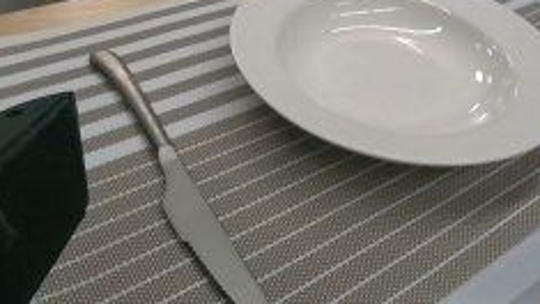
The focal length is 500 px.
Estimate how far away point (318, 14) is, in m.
0.364
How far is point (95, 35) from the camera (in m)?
0.357
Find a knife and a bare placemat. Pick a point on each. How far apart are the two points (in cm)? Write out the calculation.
Knife: pixel (198, 231), depth ≈ 23.6 cm
Bare placemat: pixel (366, 233), depth ≈ 24.7 cm
Difference across the image ≈ 8.1 cm
Depth difference = 24.7 - 23.6 = 1.1 cm
Distance = √(difference across the image² + depth difference²) = √(8.1² + 1.1²) = 8.2 cm
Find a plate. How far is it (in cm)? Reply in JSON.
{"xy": [396, 63], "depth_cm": 35.0}
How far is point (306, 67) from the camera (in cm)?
33.1
